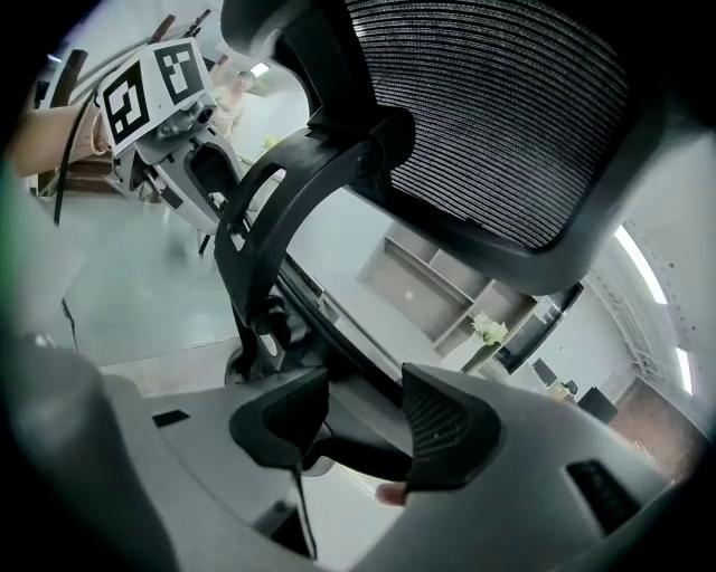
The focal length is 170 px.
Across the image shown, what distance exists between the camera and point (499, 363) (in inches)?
118.82

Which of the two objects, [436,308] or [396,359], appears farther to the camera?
[436,308]

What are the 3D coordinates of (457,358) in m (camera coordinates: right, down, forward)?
(0.475, 0.365, 0.731)

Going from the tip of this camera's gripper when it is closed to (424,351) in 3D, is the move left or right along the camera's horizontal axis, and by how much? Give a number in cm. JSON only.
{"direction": "right", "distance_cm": 33.4}

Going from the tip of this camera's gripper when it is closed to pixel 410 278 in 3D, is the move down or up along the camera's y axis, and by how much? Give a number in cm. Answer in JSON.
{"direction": "up", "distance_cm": 8.7}

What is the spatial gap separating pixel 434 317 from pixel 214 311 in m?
1.273

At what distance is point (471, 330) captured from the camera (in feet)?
2.414

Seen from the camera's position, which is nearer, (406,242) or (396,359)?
(396,359)

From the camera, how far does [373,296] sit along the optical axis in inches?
40.32

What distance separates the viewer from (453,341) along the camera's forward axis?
79.8 centimetres

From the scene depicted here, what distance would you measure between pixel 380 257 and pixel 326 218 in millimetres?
621

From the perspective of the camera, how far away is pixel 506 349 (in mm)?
2960

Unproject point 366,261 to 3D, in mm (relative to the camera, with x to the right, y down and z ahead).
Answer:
(37, -137, 1035)

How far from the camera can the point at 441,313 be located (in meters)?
0.929

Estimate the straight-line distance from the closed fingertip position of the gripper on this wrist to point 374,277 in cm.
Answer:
102.9

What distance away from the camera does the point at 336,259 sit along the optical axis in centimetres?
132.0

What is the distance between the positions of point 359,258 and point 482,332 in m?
0.881

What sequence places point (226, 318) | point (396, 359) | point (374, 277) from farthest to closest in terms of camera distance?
point (374, 277) → point (226, 318) → point (396, 359)

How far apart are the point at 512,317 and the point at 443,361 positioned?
45.1 centimetres

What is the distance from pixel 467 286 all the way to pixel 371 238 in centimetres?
67.7

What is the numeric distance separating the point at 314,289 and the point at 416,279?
892 millimetres

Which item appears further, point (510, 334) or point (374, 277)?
point (374, 277)

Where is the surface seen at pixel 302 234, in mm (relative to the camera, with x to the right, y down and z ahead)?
(-541, -471, 1505)

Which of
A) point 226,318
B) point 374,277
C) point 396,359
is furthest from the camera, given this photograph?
point 374,277

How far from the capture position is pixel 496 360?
3.070 meters

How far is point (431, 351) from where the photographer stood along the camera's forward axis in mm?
836

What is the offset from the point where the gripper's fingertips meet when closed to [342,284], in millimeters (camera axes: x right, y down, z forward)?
(-90, -52, 825)
